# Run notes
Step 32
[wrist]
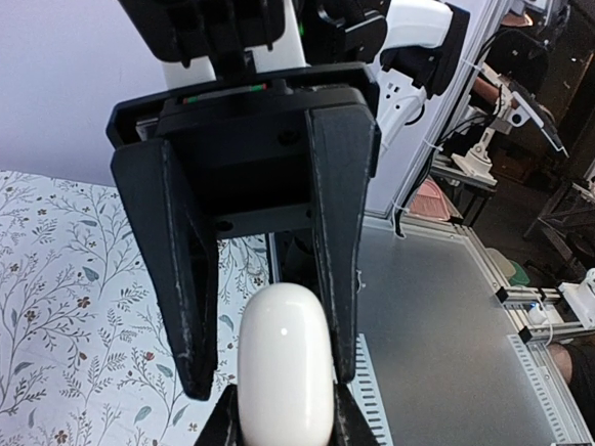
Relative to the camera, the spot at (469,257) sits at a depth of 75.9 cm.
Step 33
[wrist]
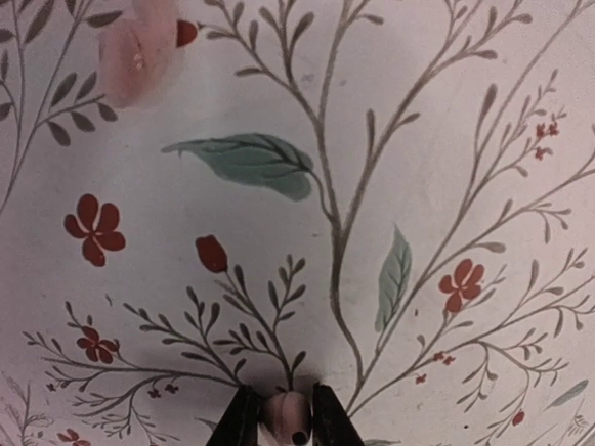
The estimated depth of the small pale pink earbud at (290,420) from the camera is 7.3 cm.
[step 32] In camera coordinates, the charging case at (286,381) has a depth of 7.0 cm.
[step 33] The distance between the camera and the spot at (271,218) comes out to 7.7 cm.
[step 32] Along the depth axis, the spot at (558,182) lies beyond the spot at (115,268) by 329.9 cm.
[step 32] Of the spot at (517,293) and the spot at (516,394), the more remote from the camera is the spot at (517,293).
